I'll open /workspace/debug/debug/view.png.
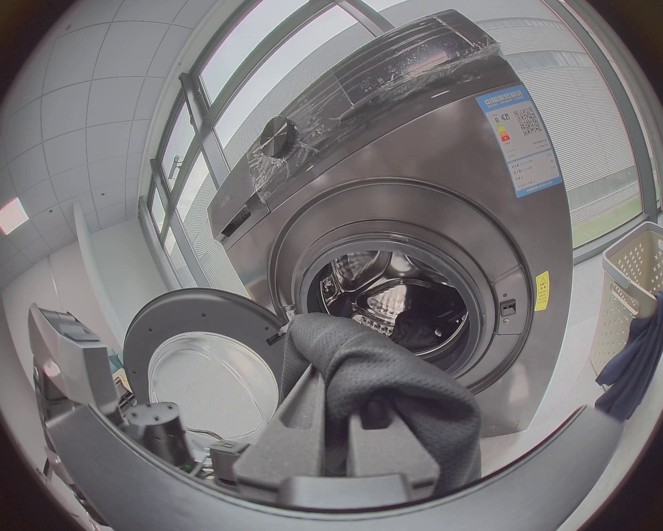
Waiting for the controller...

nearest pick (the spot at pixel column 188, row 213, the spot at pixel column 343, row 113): spot at pixel column 343, row 113
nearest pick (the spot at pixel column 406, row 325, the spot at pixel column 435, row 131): spot at pixel column 435, row 131
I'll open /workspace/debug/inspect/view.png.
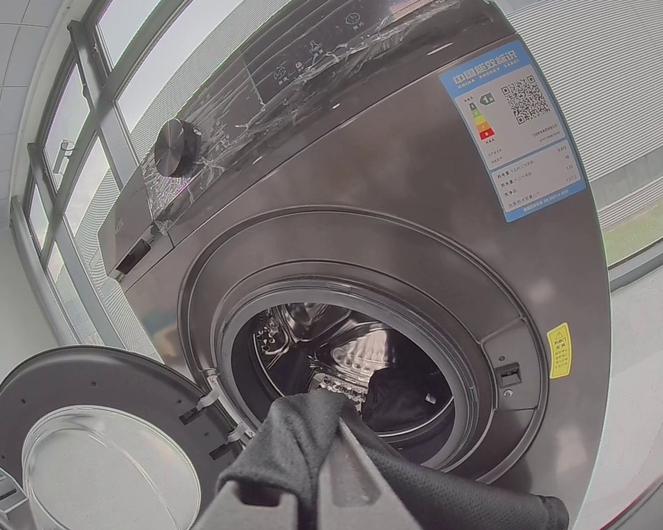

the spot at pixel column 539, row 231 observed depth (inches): 6.3
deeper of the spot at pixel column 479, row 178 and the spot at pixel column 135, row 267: spot at pixel column 135, row 267
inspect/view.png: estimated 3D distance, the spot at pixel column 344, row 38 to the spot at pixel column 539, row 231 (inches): 7.5
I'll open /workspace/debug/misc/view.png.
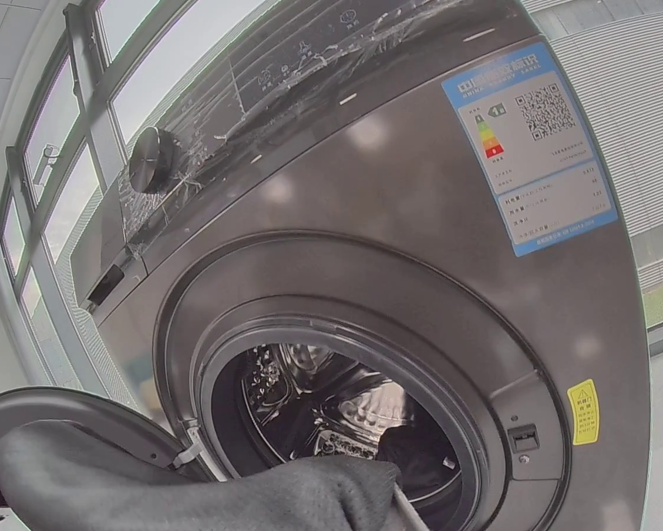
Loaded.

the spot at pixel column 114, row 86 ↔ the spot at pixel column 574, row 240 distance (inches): 79.4
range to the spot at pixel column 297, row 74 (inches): 7.1
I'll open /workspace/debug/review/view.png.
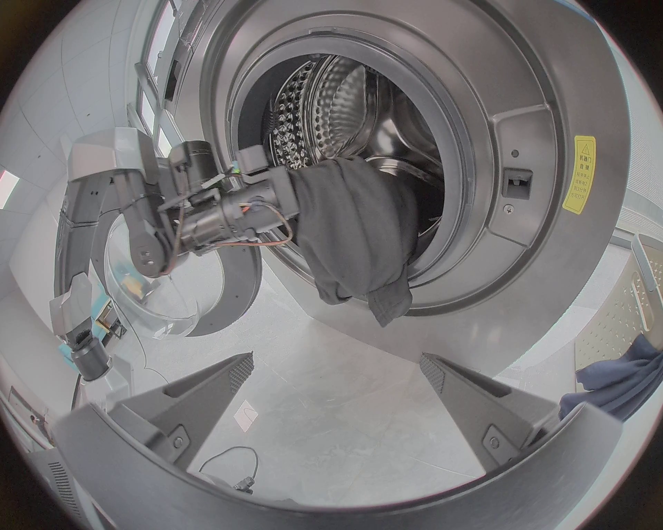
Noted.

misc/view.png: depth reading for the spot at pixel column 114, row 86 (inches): 52.8
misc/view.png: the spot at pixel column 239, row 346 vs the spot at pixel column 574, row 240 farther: spot at pixel column 239, row 346
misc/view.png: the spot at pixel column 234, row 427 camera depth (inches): 14.0
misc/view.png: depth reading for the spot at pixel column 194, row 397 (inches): 12.8
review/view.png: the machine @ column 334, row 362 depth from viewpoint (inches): 19.9
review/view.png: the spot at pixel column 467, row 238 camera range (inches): 5.3
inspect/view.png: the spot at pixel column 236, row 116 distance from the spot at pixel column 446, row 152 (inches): 6.6
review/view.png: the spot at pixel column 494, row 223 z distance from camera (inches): 4.4
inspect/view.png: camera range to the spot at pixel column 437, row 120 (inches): 6.3
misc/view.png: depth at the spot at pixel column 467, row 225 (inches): 6.6
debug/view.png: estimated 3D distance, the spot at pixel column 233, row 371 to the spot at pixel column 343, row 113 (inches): 16.8
